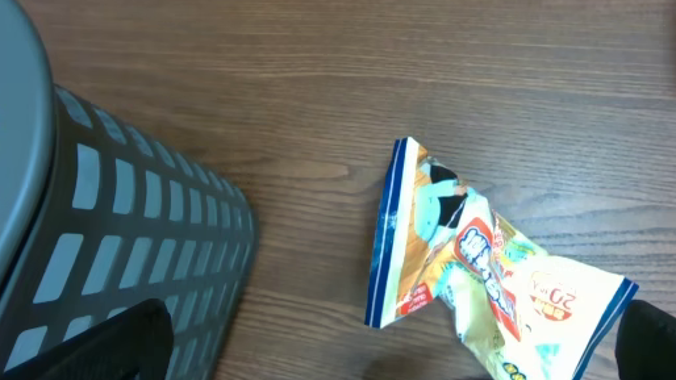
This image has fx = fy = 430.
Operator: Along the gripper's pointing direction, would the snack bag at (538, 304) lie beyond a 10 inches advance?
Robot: Nope.
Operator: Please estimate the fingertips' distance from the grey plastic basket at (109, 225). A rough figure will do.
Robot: 6 inches.
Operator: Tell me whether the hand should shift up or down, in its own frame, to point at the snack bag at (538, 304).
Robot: Down.
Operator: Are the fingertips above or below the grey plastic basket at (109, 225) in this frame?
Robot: Below.
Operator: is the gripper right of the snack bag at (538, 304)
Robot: Nope.
